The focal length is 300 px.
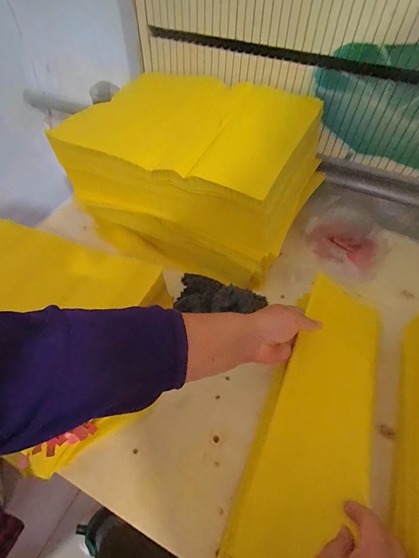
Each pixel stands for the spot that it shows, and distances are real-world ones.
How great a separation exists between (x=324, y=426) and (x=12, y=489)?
0.737 metres

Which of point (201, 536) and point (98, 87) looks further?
point (98, 87)

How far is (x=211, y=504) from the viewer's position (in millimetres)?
350

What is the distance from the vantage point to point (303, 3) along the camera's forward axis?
1.508 feet

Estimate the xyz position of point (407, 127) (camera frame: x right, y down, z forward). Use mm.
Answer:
(333, -255, 510)

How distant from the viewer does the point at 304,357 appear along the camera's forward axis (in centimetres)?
40.6

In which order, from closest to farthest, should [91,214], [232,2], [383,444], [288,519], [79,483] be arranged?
[288,519] < [79,483] < [383,444] < [232,2] < [91,214]

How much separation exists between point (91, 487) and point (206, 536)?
5.62 inches

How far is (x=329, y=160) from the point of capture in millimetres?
602

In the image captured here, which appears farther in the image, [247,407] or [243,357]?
[247,407]

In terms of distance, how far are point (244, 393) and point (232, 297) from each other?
146mm

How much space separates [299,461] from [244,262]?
0.282 m

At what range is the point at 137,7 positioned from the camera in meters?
0.574

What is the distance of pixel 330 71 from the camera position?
0.503m

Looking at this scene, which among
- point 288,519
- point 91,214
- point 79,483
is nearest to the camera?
point 288,519

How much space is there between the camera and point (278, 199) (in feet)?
1.372

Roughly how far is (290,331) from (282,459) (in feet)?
0.476

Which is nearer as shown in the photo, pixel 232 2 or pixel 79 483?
pixel 79 483

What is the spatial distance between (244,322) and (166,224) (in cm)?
25.2

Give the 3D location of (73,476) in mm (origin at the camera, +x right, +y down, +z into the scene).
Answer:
(-161, 234, 359)

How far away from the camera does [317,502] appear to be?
0.319 m

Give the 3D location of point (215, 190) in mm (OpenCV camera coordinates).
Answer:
(8, -116, 398)

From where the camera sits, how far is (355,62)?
47.7cm
